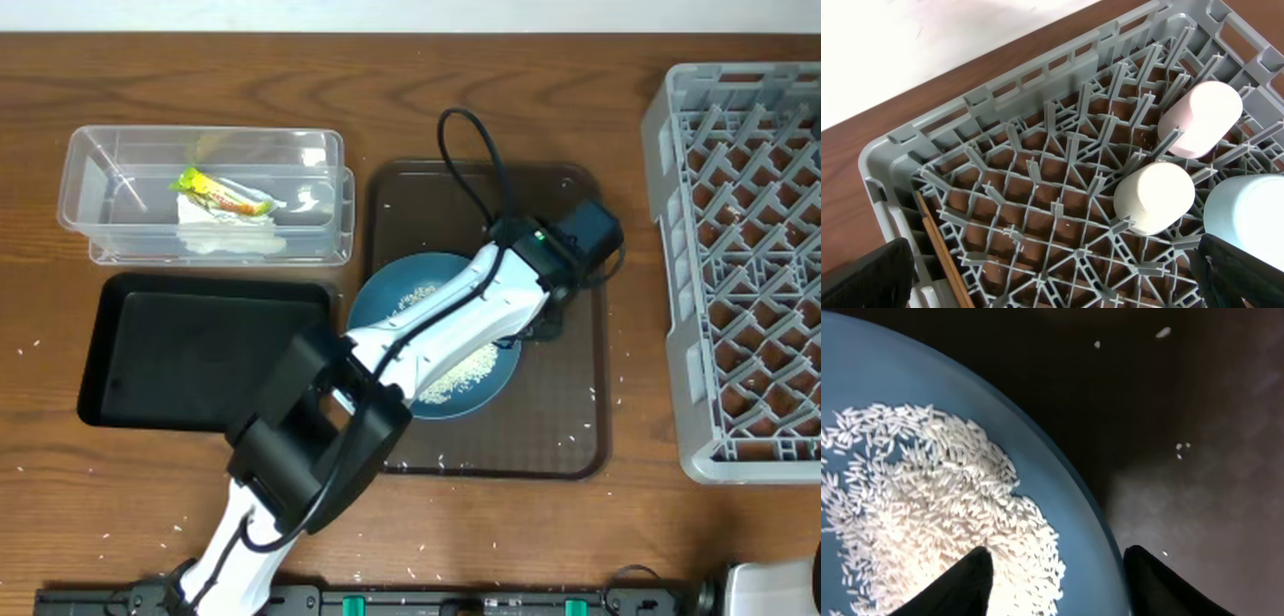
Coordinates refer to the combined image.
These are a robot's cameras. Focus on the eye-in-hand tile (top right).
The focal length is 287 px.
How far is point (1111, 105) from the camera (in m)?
0.422
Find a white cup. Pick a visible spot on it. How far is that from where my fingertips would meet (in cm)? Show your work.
Where the fingertips would meet: pixel (1048, 262), depth ≈ 9.5 cm
White cup: pixel (1155, 198), depth ≈ 27.8 cm
Ahead = object depth − fingertip depth = 27.8 − 9.5 = 18.3 cm
Right of the fingertips ≈ 10.3 cm
Down from the fingertips ≈ 0.5 cm
Total distance = √(ahead² + right² + down²) = √(18.3² + 10.3² + 0.5²) = 21.0 cm
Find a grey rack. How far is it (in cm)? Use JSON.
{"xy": [1035, 149], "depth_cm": 40.2}
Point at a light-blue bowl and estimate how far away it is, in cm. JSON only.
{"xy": [1267, 221], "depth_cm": 27.3}
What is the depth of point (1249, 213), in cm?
27.7
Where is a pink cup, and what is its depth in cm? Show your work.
Pixel: (1201, 119)
Edges: (1168, 150), (1232, 87)
Apparent size = √((1232 − 1168)² + (150 − 87)²) = 90 px
Real size ≈ 10.2 cm
Depth = focal length × real size / apparent size = 287 × 10.2 / 90 = 32.5 cm
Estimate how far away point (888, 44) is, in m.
0.375
